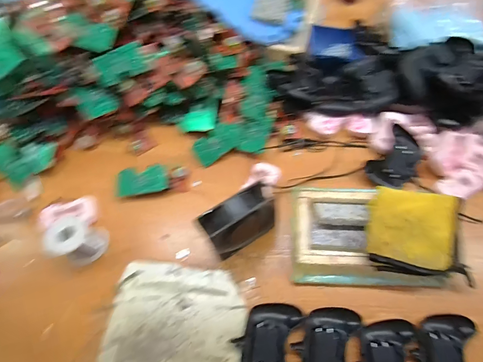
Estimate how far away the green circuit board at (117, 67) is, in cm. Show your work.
Endpoints: (97, 76), (145, 55)
True size ≈ 10.0 cm
Apparent size = sqrt((145 - 97)^2 + (76 - 55)^2) = 52 px
Focal length ≈ 280 px
Distance from the camera = focal length * true size / apparent size = 280 * 10.0 / 52 = 53.8 cm
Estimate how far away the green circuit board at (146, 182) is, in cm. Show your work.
Endpoints: (116, 184), (169, 177)
True size ≈ 10.0 cm
Apparent size = sqrt((169 - 116)^2 + (184 - 177)^2) = 53 px
Distance from the camera = focal length * true size / apparent size = 280 * 10.0 / 53 = 52.8 cm
